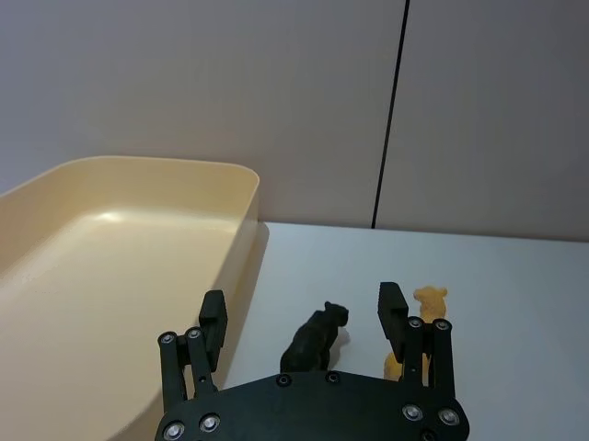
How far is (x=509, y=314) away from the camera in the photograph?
37.1cm

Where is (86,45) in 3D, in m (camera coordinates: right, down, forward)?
(-0.237, -0.198, 0.404)

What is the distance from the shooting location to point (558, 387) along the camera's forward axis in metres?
0.302

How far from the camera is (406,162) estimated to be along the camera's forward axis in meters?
0.449

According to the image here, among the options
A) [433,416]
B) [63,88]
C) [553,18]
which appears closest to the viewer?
[433,416]

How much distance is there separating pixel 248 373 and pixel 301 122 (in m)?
0.283

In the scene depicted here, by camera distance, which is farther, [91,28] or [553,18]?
[91,28]

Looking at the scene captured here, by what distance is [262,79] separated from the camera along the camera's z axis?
1.349ft

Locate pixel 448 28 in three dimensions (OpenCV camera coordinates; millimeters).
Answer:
(158, -199, 372)

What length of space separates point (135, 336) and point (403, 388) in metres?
0.291

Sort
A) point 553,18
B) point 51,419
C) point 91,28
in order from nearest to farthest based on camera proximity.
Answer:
point 51,419 < point 553,18 < point 91,28

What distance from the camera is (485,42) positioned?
0.376 metres

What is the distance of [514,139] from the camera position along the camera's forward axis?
424mm

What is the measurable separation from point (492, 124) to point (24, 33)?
543 mm

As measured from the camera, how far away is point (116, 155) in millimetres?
473

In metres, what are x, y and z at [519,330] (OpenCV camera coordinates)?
(0.220, 0.109, 0.354)

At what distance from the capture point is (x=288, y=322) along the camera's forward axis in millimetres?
351

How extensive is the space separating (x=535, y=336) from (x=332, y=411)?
0.335 m

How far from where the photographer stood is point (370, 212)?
1.601ft

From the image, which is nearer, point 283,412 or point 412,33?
point 283,412

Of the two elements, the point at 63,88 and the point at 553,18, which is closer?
the point at 553,18

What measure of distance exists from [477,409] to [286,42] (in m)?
0.390

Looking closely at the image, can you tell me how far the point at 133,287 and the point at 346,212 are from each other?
27.6 centimetres
